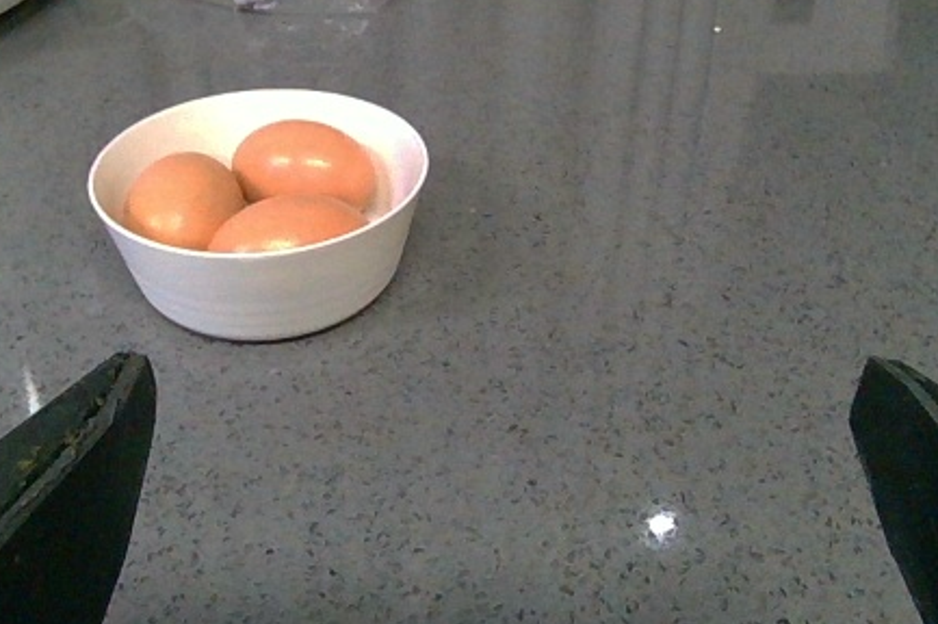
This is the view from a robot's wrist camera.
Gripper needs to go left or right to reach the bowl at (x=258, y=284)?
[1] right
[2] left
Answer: 2
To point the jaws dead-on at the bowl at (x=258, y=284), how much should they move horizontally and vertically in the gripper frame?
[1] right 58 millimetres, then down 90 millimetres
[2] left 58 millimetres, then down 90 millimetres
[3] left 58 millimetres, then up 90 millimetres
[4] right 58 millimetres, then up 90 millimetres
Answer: 2
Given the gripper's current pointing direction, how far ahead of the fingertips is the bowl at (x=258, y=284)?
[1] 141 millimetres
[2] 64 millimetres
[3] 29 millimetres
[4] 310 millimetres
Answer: 1
